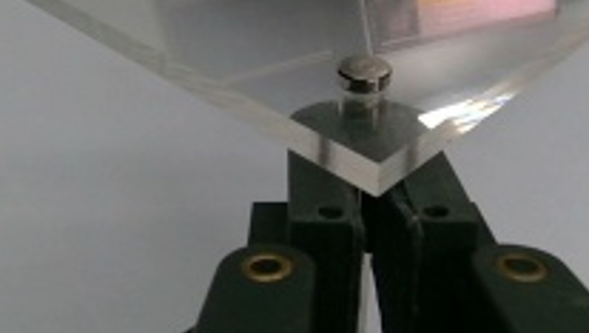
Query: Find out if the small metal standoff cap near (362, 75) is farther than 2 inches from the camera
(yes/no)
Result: Yes
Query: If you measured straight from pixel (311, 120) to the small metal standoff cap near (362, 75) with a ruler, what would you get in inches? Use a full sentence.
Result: Going straight from pixel (311, 120) to the small metal standoff cap near (362, 75) covers 0.4 inches.
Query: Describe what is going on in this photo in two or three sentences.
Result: A dark gripper with two jaws is at the corner of a thick, clear panel. A shiny, round-topped knob stands on the panel near that corner, and a blurry pink and yellowish patch shows at the top of the view. The background is plain grey.
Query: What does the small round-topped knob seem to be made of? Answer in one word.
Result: Metal
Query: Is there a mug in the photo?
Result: No, there is no mug in view.
